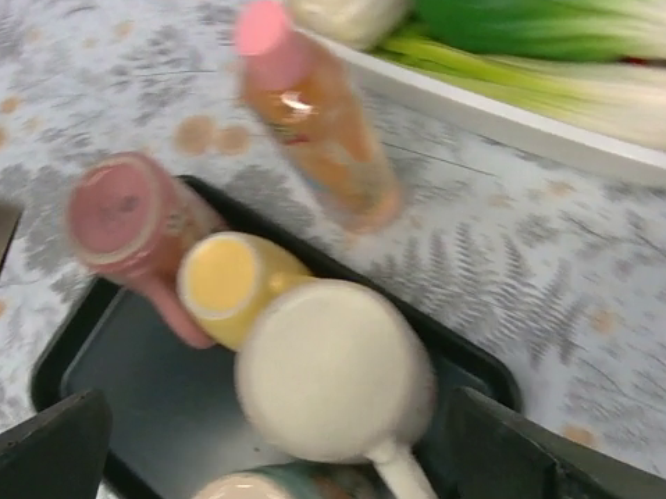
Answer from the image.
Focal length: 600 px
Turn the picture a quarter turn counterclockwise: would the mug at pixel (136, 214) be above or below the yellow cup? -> below
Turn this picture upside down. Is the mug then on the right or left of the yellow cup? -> right
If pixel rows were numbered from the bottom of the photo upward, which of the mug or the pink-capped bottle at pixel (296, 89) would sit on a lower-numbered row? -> the mug
